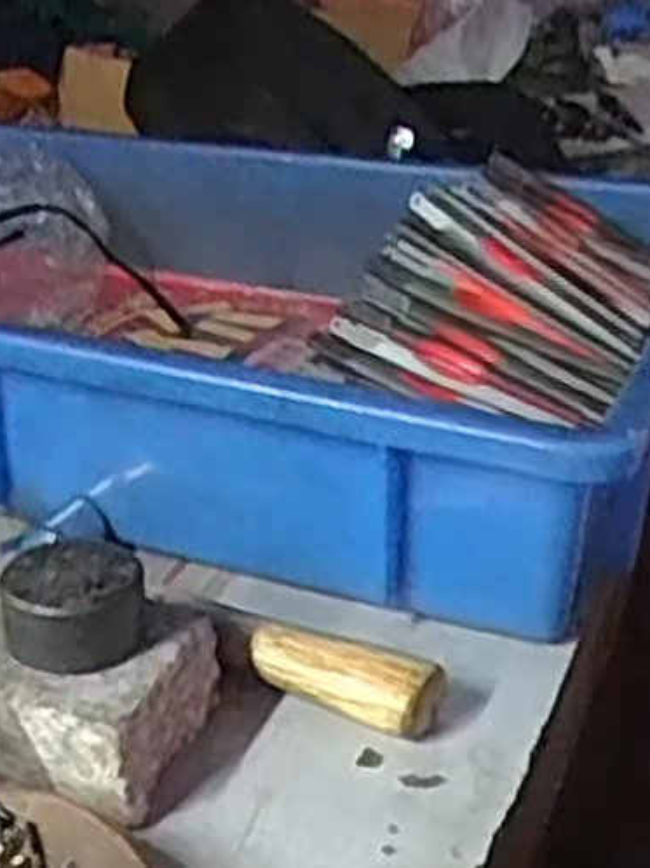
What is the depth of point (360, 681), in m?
0.38
